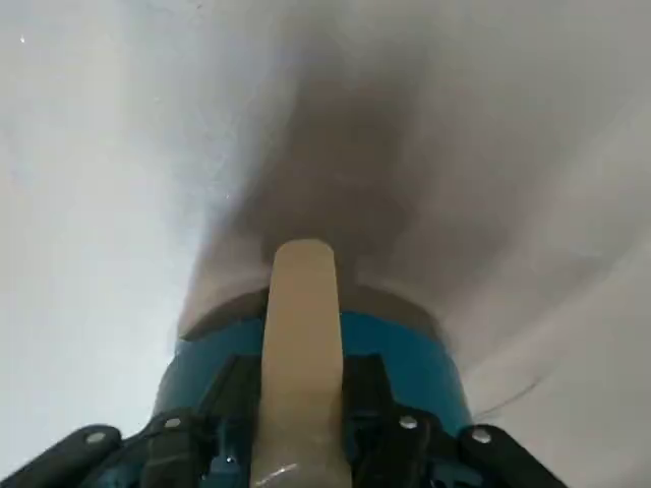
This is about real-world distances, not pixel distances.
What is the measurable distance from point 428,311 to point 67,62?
247mm

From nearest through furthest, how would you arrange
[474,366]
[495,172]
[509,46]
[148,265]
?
[509,46]
[495,172]
[148,265]
[474,366]

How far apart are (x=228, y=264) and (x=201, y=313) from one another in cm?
5.2

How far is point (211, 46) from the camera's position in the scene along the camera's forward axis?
0.16 metres

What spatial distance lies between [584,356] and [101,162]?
379mm

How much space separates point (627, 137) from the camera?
0.643ft

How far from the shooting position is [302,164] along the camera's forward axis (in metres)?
0.20

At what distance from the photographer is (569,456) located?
1.566 feet

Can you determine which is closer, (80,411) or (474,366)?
(474,366)

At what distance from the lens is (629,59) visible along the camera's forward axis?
17.1cm

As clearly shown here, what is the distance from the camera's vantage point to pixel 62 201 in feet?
0.68

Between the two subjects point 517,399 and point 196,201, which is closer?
point 196,201

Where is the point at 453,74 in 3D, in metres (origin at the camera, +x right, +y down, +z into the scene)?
(0.055, -0.076, 0.172)

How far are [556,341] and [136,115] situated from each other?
0.33 meters

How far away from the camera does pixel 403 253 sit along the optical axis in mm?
242

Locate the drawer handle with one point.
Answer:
(297, 356)

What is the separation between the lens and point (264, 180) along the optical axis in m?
0.20

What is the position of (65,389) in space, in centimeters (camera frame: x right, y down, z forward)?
(-22.2, 12.0, 32.8)
